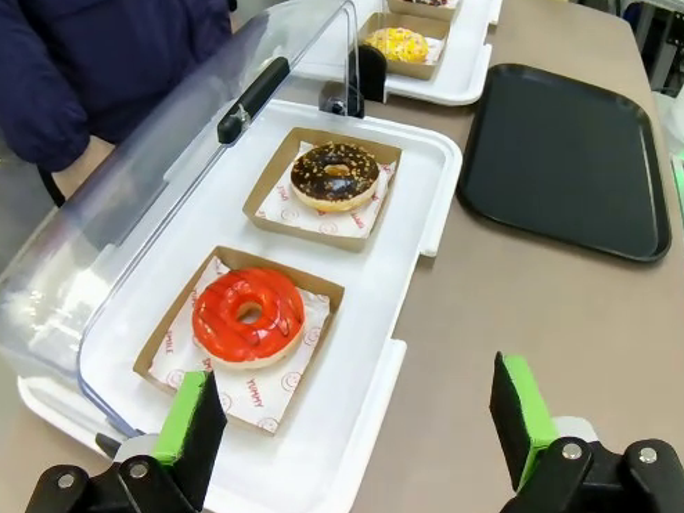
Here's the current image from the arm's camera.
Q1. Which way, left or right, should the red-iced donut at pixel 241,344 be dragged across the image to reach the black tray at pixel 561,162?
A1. right

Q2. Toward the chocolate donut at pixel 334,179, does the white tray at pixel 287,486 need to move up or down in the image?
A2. up

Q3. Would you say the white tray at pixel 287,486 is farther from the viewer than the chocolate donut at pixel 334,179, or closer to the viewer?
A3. closer

